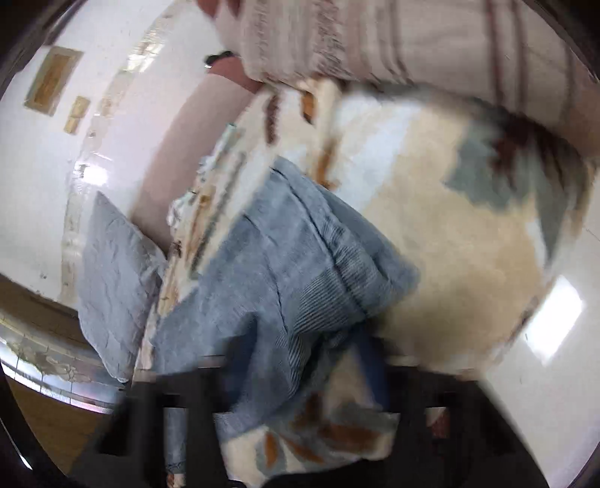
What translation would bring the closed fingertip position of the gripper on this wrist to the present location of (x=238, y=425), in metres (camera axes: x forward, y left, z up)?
(0.027, 0.057, -0.109)

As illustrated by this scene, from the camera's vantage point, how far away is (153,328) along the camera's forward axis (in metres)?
0.527

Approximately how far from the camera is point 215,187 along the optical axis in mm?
440

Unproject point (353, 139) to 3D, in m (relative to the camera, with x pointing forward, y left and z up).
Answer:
(0.159, -0.038, 0.091)

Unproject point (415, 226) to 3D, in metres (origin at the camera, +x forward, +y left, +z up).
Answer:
(0.111, -0.059, 0.016)

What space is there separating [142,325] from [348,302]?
2.329 ft

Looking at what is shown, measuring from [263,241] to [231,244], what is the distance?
0.192ft

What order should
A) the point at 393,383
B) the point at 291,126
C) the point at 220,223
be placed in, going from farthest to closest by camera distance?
the point at 220,223
the point at 291,126
the point at 393,383

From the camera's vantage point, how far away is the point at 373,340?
9.7cm

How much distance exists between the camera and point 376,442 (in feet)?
0.311

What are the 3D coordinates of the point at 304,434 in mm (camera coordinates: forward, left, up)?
(123, -1, -119)

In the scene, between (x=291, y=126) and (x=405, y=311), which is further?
(x=291, y=126)

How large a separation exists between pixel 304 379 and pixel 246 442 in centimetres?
10.4

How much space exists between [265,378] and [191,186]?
0.649 m

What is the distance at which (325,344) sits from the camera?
12.3cm

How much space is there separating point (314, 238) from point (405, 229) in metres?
0.051

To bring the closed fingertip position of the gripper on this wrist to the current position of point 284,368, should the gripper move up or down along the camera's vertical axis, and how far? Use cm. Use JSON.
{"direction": "down", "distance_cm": 3.3}

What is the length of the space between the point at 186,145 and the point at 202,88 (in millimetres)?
196

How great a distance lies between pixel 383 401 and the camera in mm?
69

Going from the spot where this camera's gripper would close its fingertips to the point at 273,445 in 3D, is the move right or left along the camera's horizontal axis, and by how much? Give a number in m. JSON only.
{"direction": "left", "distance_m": 0.025}

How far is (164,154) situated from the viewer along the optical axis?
581 mm

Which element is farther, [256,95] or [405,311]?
[256,95]

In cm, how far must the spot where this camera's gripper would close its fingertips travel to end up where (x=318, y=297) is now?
2.4

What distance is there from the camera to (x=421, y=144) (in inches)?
4.48

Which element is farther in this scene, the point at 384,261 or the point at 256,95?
the point at 256,95

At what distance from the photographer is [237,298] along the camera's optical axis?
191mm

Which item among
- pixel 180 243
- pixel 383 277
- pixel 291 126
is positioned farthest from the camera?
pixel 180 243
